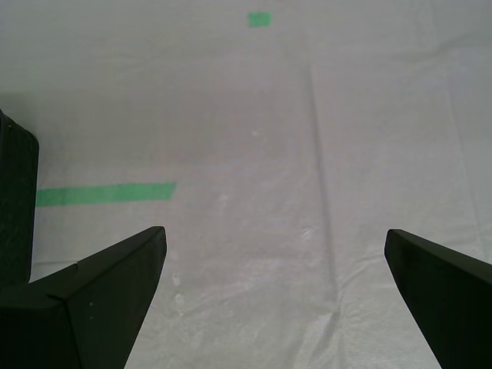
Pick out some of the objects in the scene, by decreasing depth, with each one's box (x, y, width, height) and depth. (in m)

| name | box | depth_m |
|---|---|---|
| green tape strip | [248, 12, 23, 16] | 0.368 |
| green tape strip | [36, 182, 140, 25] | 0.320 |
| black object | [0, 111, 38, 180] | 0.290 |

